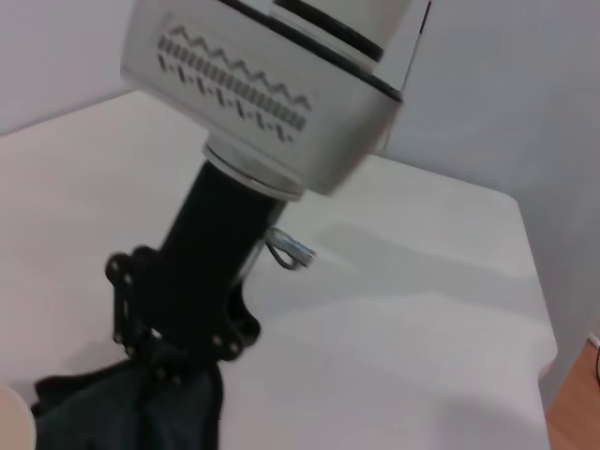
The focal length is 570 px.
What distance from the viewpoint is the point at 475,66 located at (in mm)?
792

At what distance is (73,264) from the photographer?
44.4 cm

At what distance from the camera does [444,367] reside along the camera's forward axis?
43.5 centimetres

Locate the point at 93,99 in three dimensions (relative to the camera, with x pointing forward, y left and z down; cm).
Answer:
(77.6, 27.0, -17.2)

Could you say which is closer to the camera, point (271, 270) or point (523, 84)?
point (271, 270)

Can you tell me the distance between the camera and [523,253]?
2.181 ft

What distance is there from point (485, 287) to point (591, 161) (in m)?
0.350

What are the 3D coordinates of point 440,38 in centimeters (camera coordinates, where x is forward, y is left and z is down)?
(78.8, -20.0, -25.9)

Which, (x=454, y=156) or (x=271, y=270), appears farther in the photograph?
(x=454, y=156)

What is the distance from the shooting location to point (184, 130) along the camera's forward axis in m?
0.767

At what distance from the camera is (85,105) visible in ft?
2.507

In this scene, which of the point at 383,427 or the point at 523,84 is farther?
the point at 523,84

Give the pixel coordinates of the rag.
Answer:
(132, 412)

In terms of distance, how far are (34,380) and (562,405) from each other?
128.2 cm

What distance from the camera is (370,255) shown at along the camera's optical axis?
1.878 feet

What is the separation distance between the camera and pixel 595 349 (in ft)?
5.075

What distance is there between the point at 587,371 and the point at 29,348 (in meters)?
1.457

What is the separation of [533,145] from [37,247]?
65.9 centimetres
